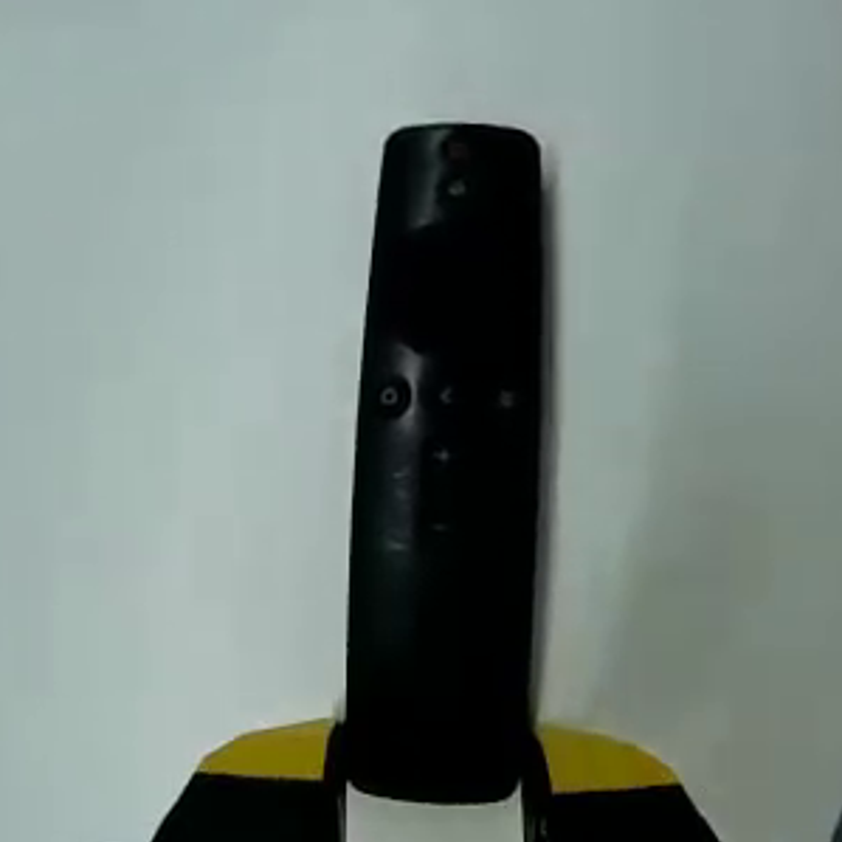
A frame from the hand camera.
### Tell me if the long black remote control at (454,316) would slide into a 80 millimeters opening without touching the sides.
Yes

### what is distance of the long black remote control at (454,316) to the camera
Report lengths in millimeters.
112 millimeters

